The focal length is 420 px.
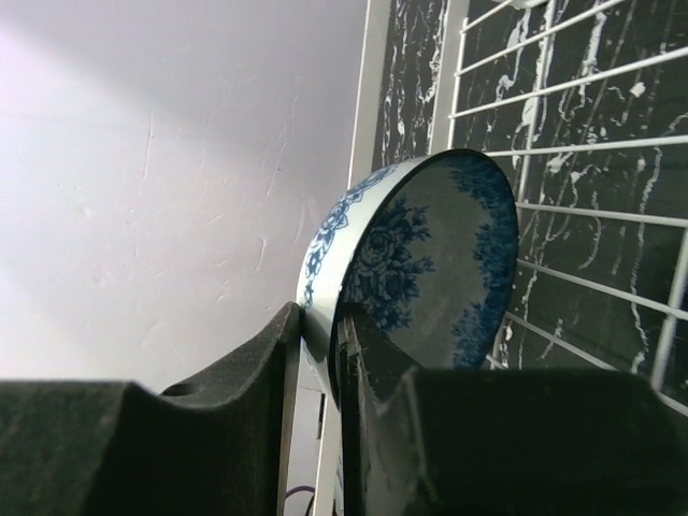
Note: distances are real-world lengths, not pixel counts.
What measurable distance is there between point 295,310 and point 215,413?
0.278 ft

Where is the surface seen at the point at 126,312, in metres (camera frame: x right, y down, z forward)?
(-0.359, 0.083, 0.692)

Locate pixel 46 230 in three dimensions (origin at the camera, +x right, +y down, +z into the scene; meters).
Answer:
(-0.453, -0.048, 0.637)

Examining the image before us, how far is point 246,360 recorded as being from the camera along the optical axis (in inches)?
3.51

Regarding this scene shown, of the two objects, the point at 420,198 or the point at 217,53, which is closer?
the point at 420,198

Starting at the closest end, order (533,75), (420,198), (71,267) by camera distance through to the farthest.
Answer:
(420,198)
(533,75)
(71,267)

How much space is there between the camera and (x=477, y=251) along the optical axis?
8.17 inches

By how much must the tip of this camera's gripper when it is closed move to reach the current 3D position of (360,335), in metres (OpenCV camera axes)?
(0.012, 0.002, -0.042)

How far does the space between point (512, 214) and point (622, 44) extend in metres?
0.101

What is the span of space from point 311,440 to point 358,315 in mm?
765

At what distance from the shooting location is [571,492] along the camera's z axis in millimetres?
29

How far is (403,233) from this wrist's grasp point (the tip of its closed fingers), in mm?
68

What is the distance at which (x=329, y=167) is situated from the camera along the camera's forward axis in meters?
0.694

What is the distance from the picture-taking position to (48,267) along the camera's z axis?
651 millimetres

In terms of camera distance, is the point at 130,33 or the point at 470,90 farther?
the point at 130,33

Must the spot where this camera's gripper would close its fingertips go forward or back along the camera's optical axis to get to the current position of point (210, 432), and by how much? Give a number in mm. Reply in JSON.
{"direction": "back", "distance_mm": 101}

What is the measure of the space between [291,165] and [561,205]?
19.99 inches

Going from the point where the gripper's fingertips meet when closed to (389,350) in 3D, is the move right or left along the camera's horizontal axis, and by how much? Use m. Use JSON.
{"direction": "right", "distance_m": 0.018}

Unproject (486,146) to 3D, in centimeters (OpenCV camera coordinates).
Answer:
(10.6, -8.7, 31.7)

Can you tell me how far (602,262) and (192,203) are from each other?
0.597 m

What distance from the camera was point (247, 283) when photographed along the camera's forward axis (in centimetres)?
71.9

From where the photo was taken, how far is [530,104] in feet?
0.883

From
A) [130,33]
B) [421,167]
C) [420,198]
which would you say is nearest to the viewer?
[421,167]

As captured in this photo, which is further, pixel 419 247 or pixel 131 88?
pixel 131 88

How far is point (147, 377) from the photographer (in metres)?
0.727

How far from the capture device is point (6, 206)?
2.028 ft

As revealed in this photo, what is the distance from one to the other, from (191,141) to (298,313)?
0.590m
